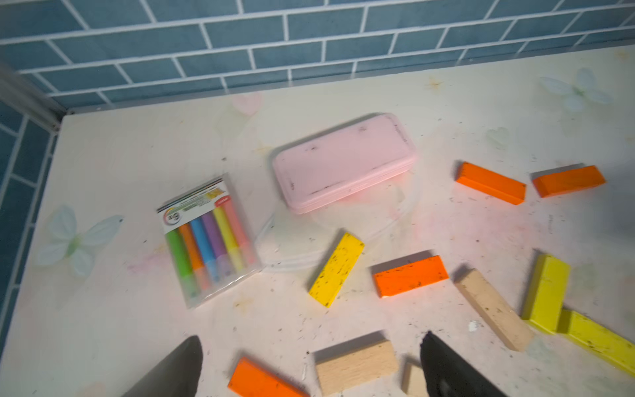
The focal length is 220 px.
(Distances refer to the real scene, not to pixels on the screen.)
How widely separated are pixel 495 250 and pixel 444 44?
1.133 feet

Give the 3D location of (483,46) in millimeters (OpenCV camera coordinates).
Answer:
(325, -293, 420)

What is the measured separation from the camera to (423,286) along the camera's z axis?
0.940 feet

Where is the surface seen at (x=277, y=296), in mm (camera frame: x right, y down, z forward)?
(-42, 100, 283)

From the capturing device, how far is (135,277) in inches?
11.58

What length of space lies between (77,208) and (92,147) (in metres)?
0.103

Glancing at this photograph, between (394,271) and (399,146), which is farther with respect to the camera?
(399,146)

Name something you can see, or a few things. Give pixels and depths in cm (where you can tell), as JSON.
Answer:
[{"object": "orange block", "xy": [261, 381], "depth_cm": 24.1}, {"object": "clear chalk pack", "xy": [205, 237]}, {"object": "tan block", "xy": [355, 366], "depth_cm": 24.6}]

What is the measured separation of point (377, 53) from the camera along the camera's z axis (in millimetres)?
392

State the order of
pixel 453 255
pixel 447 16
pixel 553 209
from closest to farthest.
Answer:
pixel 453 255 → pixel 553 209 → pixel 447 16

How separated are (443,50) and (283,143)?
0.340m

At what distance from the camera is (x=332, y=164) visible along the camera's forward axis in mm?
311

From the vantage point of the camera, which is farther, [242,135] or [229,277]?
[242,135]

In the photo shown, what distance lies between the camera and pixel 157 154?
14.06 inches

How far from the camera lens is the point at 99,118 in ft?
1.269

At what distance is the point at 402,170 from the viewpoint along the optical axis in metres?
0.333

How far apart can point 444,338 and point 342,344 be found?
0.409 ft

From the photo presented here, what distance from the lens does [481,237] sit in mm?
308
